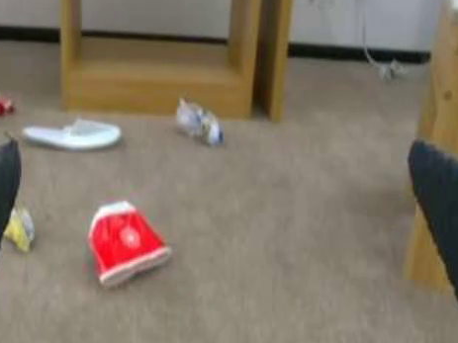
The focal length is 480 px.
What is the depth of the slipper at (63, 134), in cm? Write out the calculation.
Actual span ≈ 25.7 cm
Opposite edges: (23, 134), (121, 134)
Apparent span = 121 - 23 = 98 px
Depth = focal length * actual span / apparent span = 480 * 25.7 / 98 = 125.9 cm
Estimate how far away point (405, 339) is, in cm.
81.2
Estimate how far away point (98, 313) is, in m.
0.808
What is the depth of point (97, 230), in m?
0.891
